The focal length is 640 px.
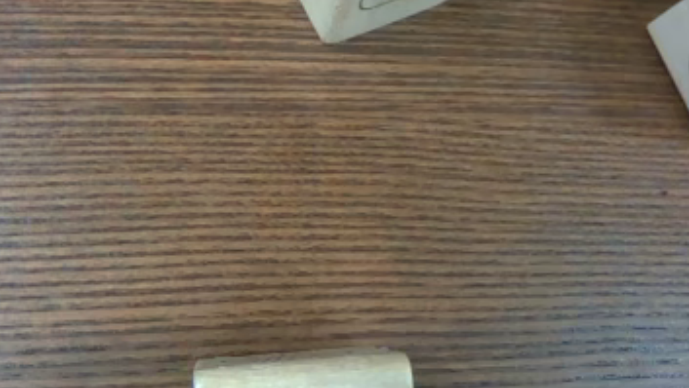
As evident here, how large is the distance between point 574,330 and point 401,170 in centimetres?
4.7

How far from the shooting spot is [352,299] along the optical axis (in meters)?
0.12

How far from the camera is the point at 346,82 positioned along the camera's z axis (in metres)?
0.13

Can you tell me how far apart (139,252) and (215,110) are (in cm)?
3.1

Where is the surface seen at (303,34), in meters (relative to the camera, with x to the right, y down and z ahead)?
(-0.008, -0.032, 0.129)

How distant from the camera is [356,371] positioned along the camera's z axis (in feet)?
0.28

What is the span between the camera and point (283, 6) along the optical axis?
0.13m

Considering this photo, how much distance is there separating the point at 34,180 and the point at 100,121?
16 mm

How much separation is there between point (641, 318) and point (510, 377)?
31mm

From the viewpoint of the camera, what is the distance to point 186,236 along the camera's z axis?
0.12 metres

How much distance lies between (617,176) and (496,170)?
0.089 feet

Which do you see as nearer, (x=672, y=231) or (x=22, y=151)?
(x=22, y=151)

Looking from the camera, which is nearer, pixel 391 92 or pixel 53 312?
pixel 53 312

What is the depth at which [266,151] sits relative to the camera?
12.2 cm

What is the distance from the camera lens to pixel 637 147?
139 mm

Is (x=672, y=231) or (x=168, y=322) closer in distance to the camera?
(x=168, y=322)

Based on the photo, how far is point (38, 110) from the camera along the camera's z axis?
0.12 metres

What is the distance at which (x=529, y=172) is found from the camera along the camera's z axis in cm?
13.3

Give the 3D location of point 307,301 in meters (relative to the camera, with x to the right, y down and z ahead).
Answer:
(-0.007, 0.020, 0.118)

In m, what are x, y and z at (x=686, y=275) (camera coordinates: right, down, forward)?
(0.071, 0.017, 0.135)
